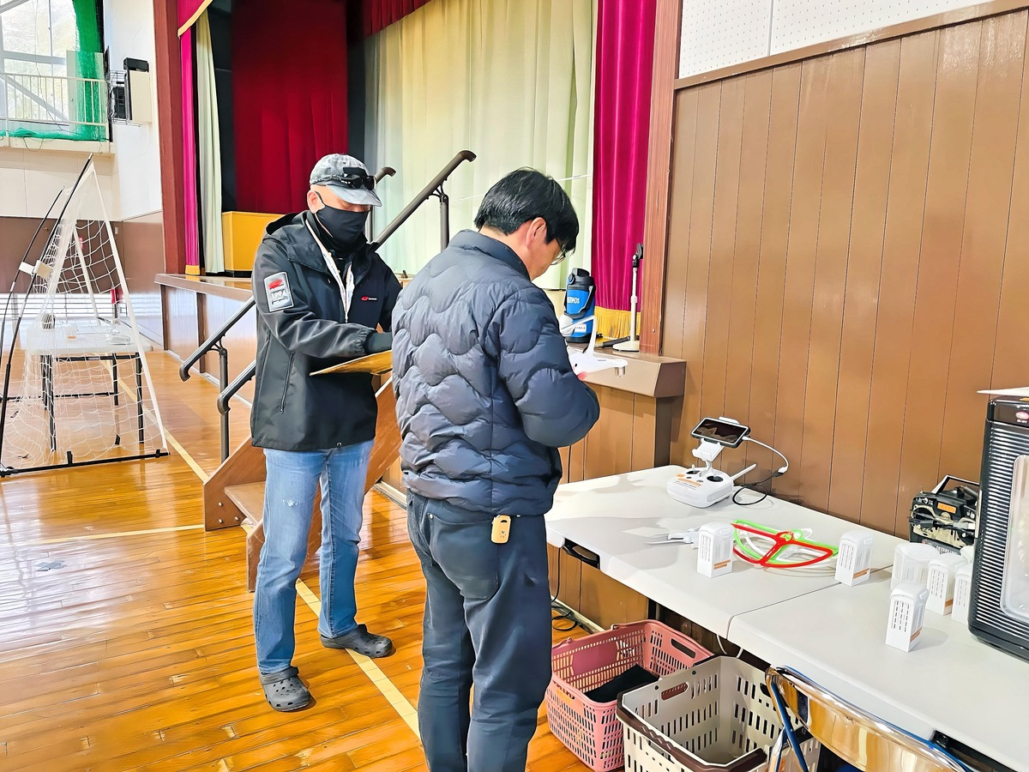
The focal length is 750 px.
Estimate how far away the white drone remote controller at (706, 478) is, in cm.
193.1
